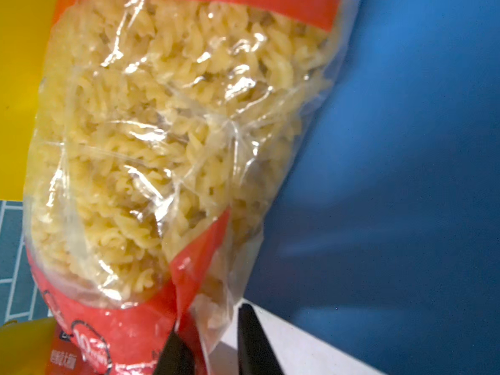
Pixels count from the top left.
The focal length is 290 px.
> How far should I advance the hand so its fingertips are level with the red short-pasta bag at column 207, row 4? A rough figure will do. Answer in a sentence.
The approach-axis offset between the TCP and the red short-pasta bag at column 207, row 4 is 3cm.
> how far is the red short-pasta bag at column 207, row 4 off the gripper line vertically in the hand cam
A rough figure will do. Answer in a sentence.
On the wrist cam picture, the red short-pasta bag at column 207, row 4 is away from where the fingers aim, vertically, by 9cm up.
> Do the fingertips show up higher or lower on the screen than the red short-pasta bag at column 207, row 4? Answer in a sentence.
In the picture, the fingertips appear lower than the red short-pasta bag at column 207, row 4.
